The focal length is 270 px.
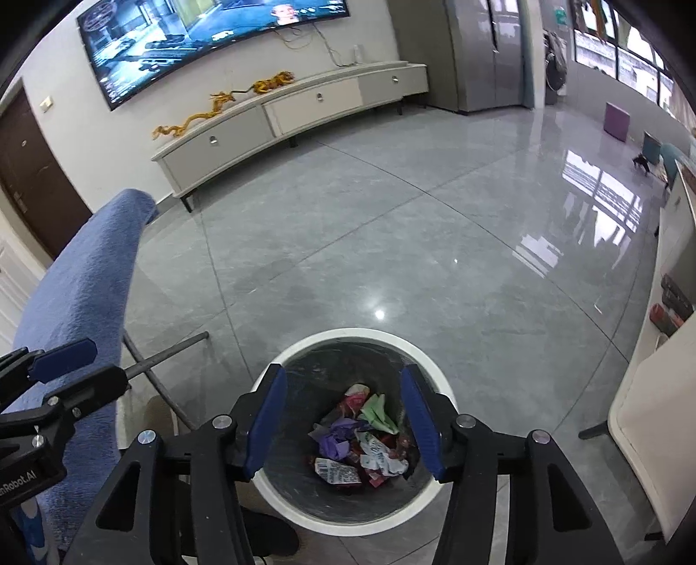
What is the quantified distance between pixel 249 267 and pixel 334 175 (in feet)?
1.93

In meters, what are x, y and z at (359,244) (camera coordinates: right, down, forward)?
(0.049, -0.180, 0.820)

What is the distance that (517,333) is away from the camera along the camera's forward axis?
21.61 inches

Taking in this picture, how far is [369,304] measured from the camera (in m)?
0.69

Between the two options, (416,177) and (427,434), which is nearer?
(427,434)

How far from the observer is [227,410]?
0.59 metres

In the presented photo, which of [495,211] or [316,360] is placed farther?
[495,211]

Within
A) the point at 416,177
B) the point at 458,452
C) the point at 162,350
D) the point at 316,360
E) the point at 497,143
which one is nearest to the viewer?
the point at 458,452

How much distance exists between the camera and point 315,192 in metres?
1.06

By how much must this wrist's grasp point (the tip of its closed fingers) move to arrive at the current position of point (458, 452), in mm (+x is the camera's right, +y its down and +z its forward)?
(36, 12, -59)

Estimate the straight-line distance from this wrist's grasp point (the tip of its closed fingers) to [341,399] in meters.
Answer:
0.37

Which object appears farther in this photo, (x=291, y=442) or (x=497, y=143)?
(x=497, y=143)

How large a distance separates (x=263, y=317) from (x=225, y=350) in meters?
0.15

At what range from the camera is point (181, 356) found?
712 millimetres

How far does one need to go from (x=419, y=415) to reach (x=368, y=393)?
37.7 centimetres

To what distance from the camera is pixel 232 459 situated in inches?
2.64

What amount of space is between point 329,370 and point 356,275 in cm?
40.9

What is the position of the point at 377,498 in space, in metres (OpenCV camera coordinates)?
(0.047, 0.278, 0.303)

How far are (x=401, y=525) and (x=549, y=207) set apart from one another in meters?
1.13

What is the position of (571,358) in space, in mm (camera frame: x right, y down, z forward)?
(560, 138, 470)

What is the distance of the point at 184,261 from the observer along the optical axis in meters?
1.00

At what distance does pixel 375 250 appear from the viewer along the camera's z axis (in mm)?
792

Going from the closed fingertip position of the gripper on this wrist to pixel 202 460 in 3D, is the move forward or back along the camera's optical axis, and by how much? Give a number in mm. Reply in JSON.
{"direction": "back", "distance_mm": 69}

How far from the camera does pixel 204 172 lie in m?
1.18

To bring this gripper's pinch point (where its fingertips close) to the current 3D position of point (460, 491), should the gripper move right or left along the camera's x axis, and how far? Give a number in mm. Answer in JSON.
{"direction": "right", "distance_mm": 30}

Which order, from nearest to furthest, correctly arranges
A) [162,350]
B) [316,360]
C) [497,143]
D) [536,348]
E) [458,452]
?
1. [458,452]
2. [316,360]
3. [536,348]
4. [162,350]
5. [497,143]

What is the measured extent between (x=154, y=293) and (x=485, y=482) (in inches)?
48.10
